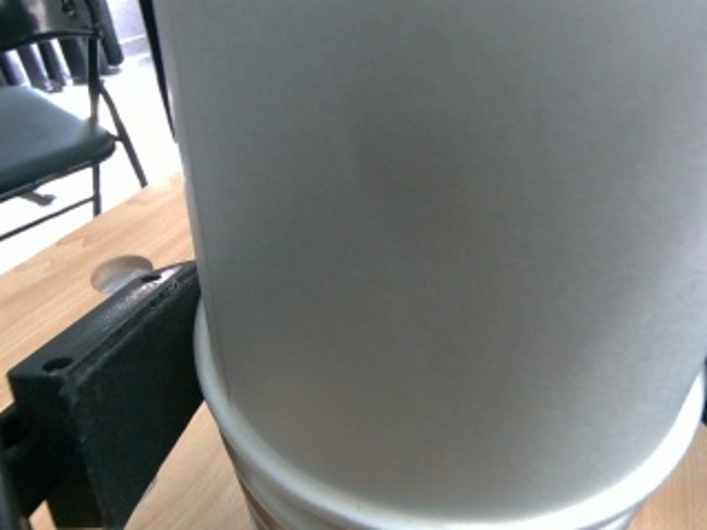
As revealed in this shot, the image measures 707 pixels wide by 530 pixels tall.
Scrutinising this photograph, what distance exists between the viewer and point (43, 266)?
44.3cm

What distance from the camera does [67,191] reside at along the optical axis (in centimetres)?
161.2

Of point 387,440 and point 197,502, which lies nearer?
point 387,440

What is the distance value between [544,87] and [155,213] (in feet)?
1.71

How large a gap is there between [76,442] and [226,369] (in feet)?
0.07

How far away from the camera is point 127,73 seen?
237.5 centimetres

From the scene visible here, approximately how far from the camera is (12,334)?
0.38 meters

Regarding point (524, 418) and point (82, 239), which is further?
point (82, 239)

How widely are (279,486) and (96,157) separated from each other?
43.01 inches

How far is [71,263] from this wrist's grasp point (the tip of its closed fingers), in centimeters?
43.0

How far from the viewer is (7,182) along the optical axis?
2.907 ft

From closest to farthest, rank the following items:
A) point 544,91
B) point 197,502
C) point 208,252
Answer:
point 544,91 < point 208,252 < point 197,502

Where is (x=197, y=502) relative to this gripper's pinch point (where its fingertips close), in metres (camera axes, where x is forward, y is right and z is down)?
(0.177, -0.111, 0.134)

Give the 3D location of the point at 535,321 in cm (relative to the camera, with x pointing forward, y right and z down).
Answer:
(4.4, 1.7, 0.5)

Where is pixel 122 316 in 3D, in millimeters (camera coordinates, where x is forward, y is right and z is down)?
(75, -35, 8)

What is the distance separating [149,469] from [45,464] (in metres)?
0.01

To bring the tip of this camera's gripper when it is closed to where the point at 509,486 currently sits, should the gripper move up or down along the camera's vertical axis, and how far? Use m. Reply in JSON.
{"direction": "down", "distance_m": 0.020}

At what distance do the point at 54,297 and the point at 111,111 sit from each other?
866 millimetres

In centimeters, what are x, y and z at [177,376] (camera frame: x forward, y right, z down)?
(8.3, -2.9, 1.9)

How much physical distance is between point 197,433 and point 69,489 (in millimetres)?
272

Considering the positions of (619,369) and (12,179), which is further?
(12,179)

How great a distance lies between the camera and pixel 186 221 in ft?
1.63

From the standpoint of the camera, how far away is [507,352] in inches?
1.81

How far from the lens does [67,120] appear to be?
1.03 m

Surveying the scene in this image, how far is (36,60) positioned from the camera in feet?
6.70

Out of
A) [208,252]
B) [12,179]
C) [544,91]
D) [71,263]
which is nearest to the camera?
[544,91]

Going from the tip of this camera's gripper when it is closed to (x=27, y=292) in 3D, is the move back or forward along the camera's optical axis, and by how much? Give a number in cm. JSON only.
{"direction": "forward", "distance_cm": 30.6}
